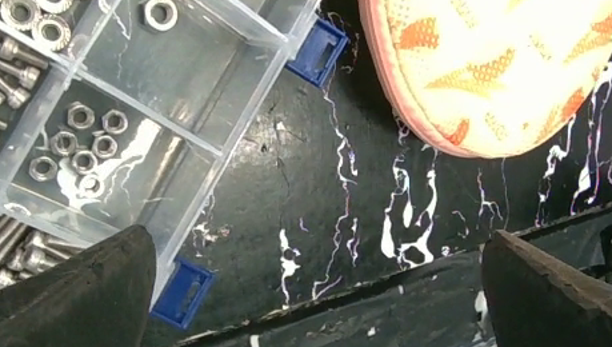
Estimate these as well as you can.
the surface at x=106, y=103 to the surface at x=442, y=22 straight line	150 millimeters
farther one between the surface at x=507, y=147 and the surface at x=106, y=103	the surface at x=507, y=147
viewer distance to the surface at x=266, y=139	277 millimeters
